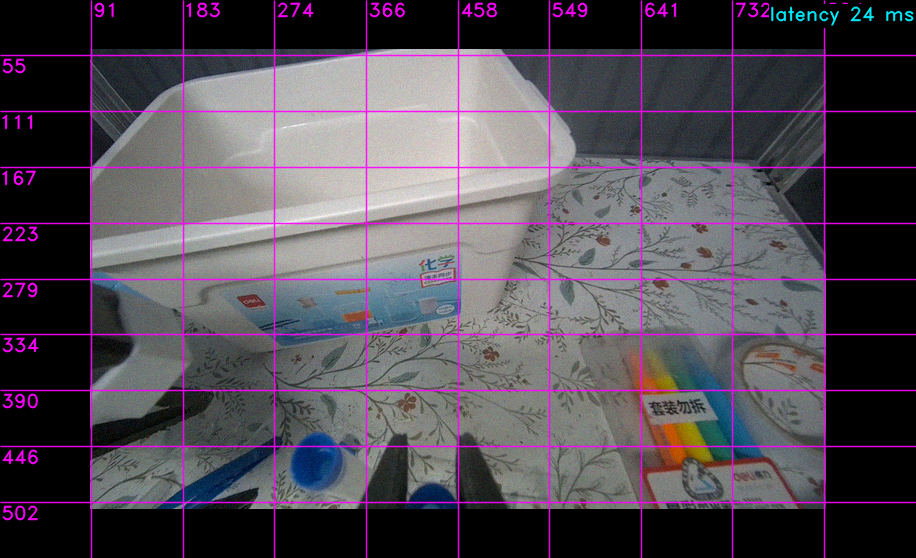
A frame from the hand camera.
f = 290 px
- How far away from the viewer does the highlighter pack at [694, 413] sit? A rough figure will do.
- The range from the camera to the highlighter pack at [694, 413] is 24 centimeters.
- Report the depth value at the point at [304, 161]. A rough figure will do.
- The depth of the point at [304, 161] is 34 centimeters.
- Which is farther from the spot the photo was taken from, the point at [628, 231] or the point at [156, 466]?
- Ranking the point at [628, 231] and the point at [156, 466] by depth, the farther comes out as the point at [628, 231].
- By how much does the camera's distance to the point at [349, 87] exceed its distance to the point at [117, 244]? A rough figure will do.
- The camera's distance to the point at [349, 87] is greater than its distance to the point at [117, 244] by 17 centimeters.
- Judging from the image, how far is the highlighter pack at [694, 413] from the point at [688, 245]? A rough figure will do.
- The distance separating the highlighter pack at [694, 413] and the point at [688, 245] is roughly 20 centimeters.
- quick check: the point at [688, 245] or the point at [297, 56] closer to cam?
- Of the point at [688, 245] and the point at [297, 56], the one in front from the camera's view is the point at [688, 245].
